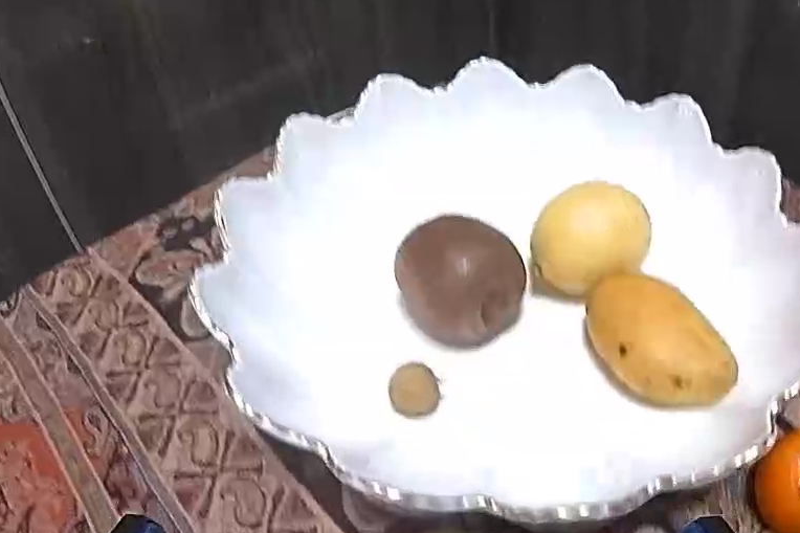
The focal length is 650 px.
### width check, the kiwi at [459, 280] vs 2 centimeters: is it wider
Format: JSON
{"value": true}

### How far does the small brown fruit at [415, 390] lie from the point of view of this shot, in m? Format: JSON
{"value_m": 0.276}

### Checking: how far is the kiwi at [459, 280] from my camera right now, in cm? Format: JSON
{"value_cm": 27.9}

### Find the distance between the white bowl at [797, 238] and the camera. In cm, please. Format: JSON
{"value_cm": 26.5}

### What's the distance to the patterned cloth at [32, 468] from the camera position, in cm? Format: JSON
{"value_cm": 28.4}

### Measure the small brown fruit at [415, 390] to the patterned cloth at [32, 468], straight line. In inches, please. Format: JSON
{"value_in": 7.9}

